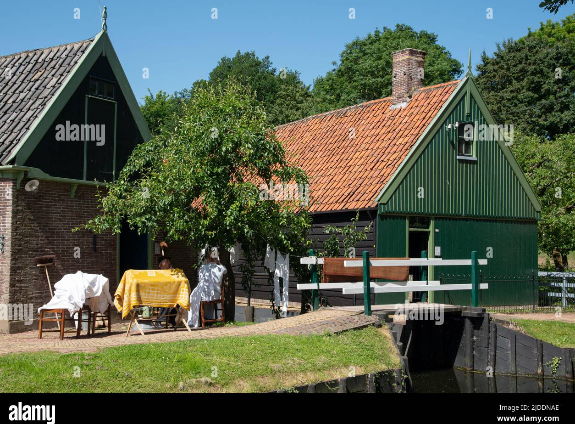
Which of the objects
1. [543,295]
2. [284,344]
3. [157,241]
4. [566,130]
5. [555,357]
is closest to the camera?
[284,344]

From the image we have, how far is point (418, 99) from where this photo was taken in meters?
21.0

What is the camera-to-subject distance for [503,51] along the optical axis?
132 feet

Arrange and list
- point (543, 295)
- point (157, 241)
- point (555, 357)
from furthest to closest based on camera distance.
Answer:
point (543, 295) → point (157, 241) → point (555, 357)

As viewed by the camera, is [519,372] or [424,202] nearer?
[519,372]

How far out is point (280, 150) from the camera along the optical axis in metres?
14.6

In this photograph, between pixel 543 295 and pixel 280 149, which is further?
pixel 543 295

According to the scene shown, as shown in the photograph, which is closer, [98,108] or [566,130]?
[98,108]

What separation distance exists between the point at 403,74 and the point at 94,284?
13.4 metres

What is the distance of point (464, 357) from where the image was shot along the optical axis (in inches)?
629

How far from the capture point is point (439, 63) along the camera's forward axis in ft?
132

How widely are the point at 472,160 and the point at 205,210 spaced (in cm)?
1020

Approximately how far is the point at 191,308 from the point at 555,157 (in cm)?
1740

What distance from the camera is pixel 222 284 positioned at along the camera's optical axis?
14596 mm

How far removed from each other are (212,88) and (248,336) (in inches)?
251

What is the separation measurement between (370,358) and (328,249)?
5.37 metres

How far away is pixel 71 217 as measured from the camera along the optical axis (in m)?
15.0

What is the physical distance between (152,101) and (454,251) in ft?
107

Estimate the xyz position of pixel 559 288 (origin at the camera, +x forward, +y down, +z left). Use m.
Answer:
(21.56, 2.50, -8.95)

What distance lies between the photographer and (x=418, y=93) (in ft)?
69.8

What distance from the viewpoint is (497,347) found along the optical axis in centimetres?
1531

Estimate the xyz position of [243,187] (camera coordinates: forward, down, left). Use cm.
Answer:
(1390, -53, 93)

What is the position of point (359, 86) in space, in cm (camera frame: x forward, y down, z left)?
(4074, -782, -449)
